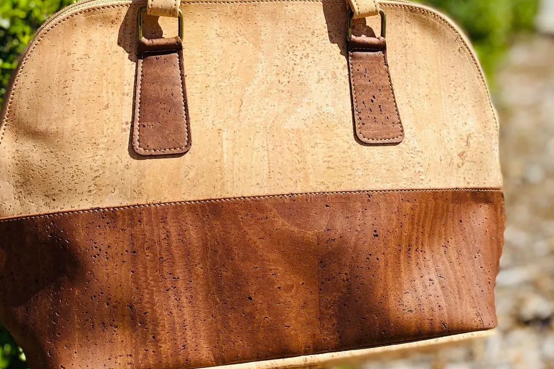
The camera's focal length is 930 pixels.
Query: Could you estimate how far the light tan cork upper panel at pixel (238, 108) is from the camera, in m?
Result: 0.645
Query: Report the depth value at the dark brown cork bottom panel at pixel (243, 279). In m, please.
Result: 0.632
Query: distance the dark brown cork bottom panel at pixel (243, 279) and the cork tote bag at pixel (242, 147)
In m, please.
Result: 0.089
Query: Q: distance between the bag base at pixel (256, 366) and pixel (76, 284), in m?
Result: 0.135
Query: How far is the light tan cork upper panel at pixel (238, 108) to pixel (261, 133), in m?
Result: 0.023
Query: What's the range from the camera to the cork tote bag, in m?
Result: 0.640
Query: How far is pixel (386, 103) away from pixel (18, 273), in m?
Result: 0.279
